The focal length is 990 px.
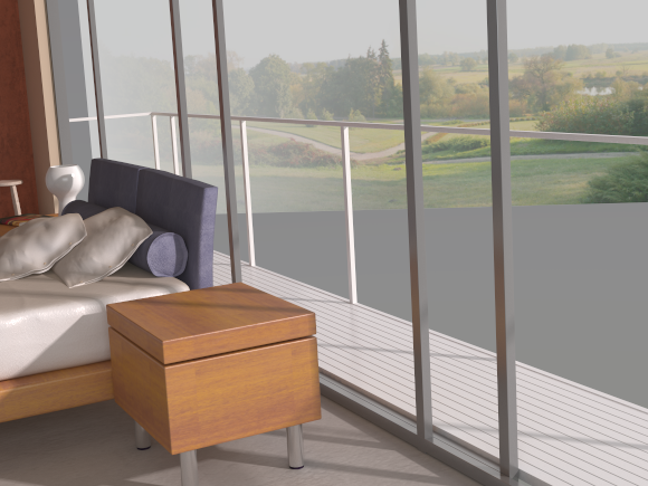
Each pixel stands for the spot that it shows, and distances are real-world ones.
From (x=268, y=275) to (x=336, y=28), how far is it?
18314 millimetres

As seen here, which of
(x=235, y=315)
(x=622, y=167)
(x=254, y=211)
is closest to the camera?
(x=235, y=315)

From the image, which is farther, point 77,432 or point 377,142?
point 377,142

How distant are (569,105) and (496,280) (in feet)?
68.9

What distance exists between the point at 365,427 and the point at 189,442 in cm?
88

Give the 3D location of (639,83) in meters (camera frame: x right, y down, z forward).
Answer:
(7.18, -3.65, 22.87)

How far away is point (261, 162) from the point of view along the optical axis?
81.5 ft

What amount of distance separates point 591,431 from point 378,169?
825 inches

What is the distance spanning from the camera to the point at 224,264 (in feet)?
22.4

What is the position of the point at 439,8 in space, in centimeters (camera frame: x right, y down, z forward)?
(271, -552, 2334)

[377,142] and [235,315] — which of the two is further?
[377,142]

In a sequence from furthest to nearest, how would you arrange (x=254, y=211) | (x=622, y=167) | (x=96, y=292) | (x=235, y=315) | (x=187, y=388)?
(x=254, y=211), (x=622, y=167), (x=96, y=292), (x=235, y=315), (x=187, y=388)

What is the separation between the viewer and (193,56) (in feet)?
80.9

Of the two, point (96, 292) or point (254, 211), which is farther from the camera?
point (254, 211)

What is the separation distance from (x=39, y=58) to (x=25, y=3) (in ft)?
1.76

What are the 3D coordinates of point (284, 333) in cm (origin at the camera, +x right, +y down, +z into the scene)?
(-14, 31, 338)

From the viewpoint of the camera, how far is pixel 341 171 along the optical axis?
24.5m

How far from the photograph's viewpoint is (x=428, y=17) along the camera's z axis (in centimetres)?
2343

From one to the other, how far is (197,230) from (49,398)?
90 centimetres

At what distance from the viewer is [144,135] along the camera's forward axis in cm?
2528

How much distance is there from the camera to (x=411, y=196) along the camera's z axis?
3454mm

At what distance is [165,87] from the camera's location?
24934 millimetres

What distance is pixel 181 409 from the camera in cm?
324
